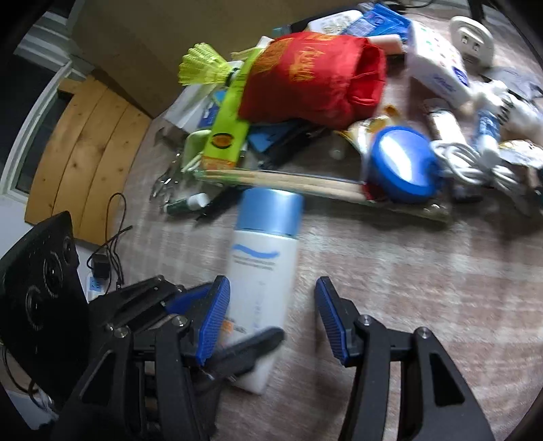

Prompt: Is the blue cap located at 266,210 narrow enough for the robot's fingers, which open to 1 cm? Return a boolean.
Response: False

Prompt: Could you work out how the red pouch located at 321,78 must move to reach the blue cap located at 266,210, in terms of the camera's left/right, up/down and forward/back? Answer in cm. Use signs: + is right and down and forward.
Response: -3.4, +8.4, +1.9

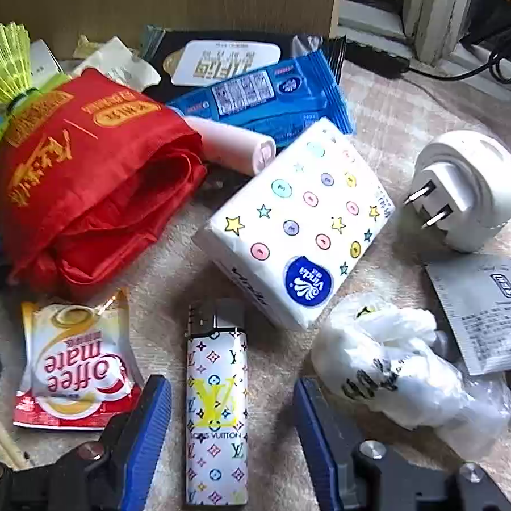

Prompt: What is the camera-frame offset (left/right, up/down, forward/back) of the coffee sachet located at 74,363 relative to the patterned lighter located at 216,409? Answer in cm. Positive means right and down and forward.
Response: -6.0, -1.3, +1.1

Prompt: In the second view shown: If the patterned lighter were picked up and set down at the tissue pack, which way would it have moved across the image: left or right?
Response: right

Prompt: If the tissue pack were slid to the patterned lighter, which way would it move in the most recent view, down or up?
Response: down

